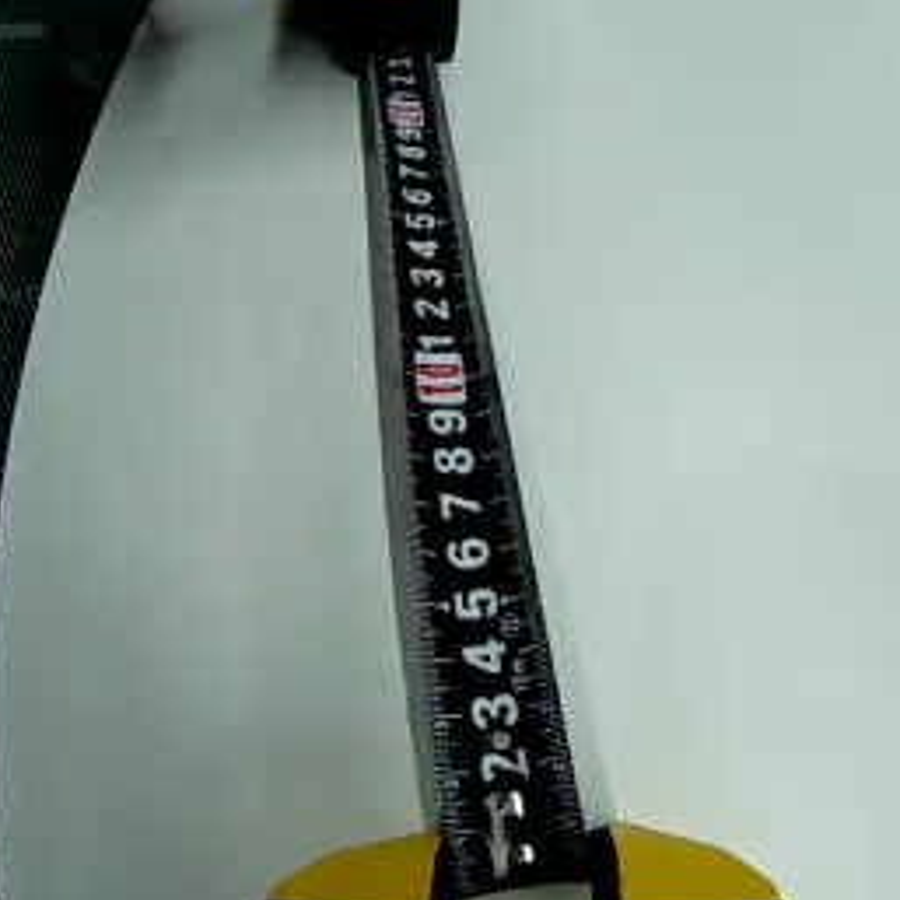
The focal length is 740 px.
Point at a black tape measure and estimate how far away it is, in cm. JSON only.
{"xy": [474, 635], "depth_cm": 12.9}
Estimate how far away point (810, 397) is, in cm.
16.4
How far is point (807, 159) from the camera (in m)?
0.201
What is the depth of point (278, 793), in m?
0.127
